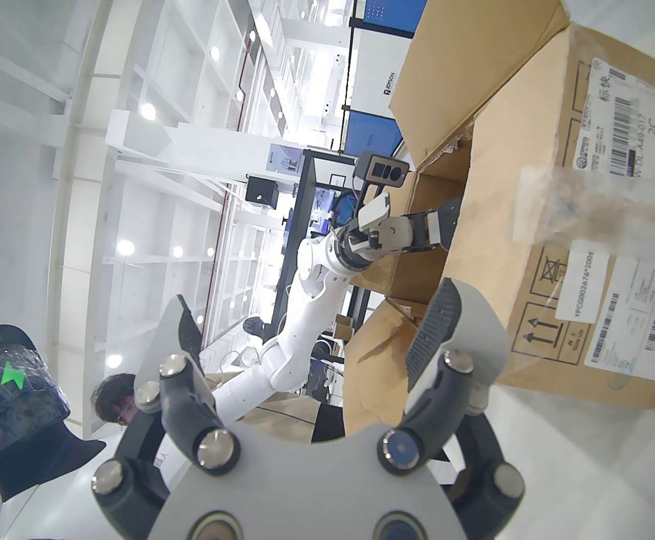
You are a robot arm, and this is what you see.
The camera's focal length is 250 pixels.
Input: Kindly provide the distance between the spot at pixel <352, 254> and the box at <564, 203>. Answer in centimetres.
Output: 24.1 cm
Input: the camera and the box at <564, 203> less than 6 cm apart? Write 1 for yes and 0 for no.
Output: 0
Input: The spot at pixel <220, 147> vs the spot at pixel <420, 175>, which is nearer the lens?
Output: The spot at pixel <420, 175>
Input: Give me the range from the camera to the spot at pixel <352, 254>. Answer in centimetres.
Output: 35.3 cm
